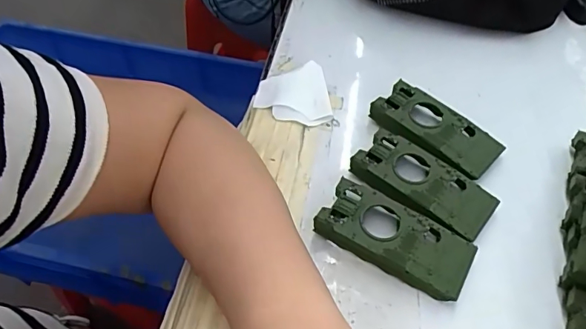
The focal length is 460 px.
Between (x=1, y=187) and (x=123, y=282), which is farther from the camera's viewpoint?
(x=123, y=282)

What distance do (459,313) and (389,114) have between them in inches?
6.55

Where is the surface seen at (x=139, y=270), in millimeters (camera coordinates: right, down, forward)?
(-160, 111, 485)

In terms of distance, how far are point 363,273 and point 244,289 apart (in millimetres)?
118

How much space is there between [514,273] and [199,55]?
0.520 metres

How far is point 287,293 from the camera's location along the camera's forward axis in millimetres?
222

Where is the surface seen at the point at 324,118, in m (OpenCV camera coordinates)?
(0.028, -0.040, 0.405)

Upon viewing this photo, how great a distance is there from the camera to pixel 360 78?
2.152 ft

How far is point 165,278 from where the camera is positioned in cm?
47.6

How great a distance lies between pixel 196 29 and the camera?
1.099 metres

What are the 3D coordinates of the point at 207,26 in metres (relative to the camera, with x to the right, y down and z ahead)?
(-0.195, -0.314, 1.053)

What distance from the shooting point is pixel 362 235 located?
31.7 cm

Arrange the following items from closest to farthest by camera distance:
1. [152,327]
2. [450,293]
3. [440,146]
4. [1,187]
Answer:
[1,187], [450,293], [440,146], [152,327]

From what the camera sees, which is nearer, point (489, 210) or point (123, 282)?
point (489, 210)

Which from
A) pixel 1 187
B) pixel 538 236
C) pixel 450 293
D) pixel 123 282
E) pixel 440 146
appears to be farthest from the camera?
pixel 123 282

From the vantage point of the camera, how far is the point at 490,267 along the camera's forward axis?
1.031 feet

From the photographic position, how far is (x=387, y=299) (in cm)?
30.7

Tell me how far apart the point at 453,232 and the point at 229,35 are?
0.791 metres

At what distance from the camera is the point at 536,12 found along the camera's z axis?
0.486 meters

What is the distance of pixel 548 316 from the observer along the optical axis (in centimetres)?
30.0

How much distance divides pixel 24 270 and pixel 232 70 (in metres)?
0.376

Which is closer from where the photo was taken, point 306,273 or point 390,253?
point 306,273

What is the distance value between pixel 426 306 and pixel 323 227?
8.5 centimetres
